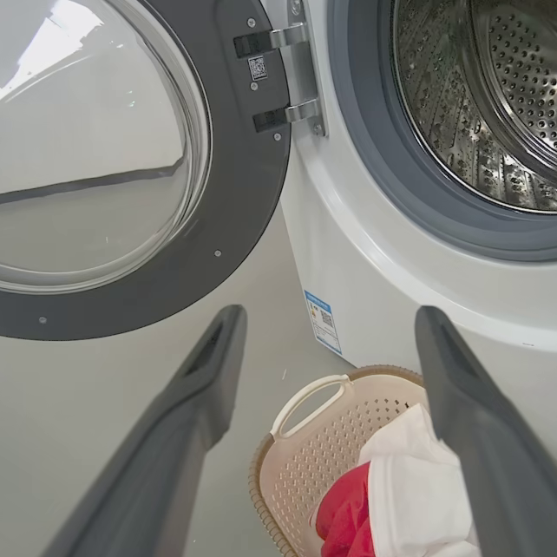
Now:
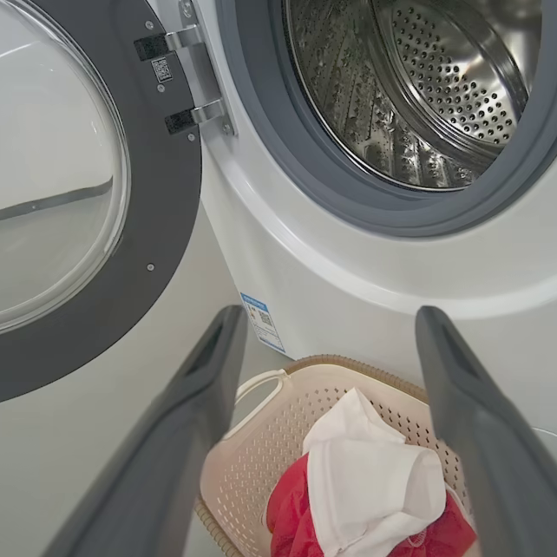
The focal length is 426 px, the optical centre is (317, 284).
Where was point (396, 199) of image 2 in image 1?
[487, 216]
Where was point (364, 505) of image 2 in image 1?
[426, 527]
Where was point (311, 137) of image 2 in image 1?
[402, 144]
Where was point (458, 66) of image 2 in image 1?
[556, 78]
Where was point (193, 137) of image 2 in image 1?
[279, 136]
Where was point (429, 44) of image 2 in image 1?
[526, 53]
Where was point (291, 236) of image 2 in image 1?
[369, 242]
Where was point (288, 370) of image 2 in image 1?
[351, 376]
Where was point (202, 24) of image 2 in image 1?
[309, 23]
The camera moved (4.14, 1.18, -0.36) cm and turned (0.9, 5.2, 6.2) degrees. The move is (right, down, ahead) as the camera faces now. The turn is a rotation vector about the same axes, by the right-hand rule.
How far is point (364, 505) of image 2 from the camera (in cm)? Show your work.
Same point in image 1: (426, 527)
Lens distortion: small
With the camera's turn undone = (426, 527) rotated by (-0.9, -5.2, -6.2) degrees = (412, 520)
Parallax in x = 412 - 364 = 48 px
Pixels from centre = 412 - 317 = 95 px
Depth = (focal length * move right - pixels from centre * move ahead) / parallax = (426 * 4.14 - 95 * (-0.36)) / 48 = (1763.64 - (-34.2)) / 48 = 1797.84 / 48 = 37.5 cm
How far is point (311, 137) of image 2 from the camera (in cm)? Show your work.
Same point in image 1: (402, 144)
Lens distortion: small
With the camera's turn undone = (402, 144) rotated by (-0.9, -5.2, -6.2) degrees = (347, 147)
Parallax in x = 347 - 311 = 36 px
Pixels from centre = 347 - 317 = 30 px
Depth = (focal length * move right - pixels from centre * move ahead) / parallax = (426 * 4.14 - 30 * (-0.36)) / 36 = (1763.64 - (-10.8)) / 36 = 1774.44 / 36 = 49.3 cm
